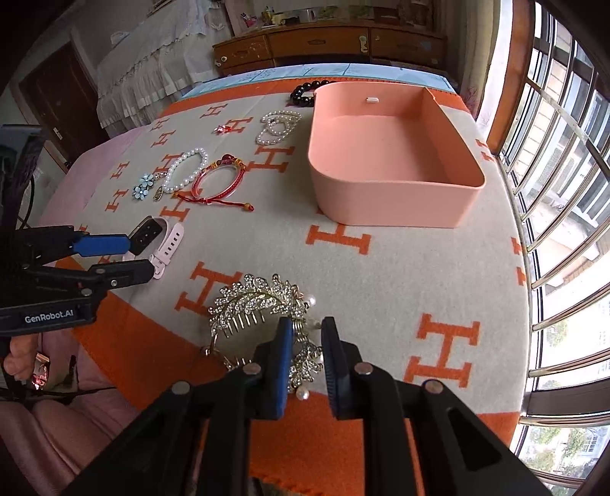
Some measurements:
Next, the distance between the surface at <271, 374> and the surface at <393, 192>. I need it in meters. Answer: 0.123 meters
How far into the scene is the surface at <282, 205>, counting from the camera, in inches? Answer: 7.6 inches
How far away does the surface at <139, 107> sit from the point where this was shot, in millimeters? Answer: 1087 millimeters
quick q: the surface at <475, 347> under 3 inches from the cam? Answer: No
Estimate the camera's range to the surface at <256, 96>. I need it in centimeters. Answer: 33.1 centimeters
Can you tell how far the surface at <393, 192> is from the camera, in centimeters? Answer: 13.5 centimeters
